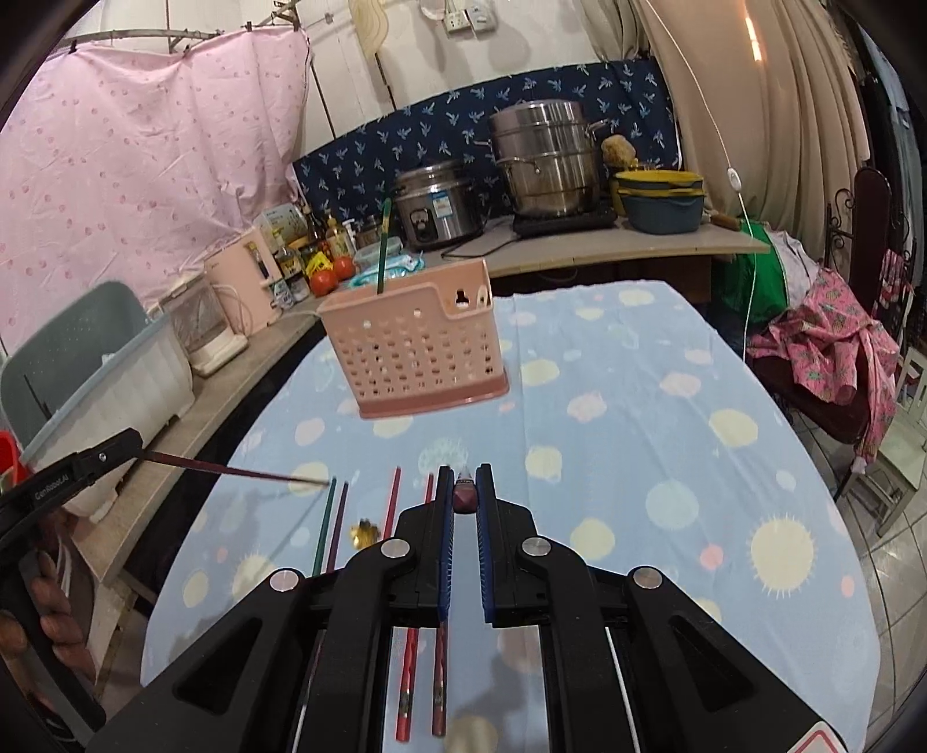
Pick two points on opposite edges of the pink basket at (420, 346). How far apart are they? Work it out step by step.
Physical size ≈ 16.0 cm
Edges: (399, 277), (428, 411)
Size in the image = √((428 − 399)² + (411 − 277)²) = 137 px
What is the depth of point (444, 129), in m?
1.020
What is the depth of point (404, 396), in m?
0.413
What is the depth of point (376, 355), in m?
0.386
